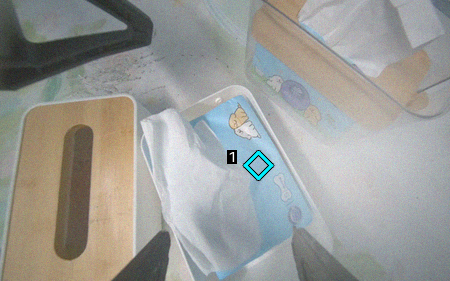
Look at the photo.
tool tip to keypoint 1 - 2.6 in.
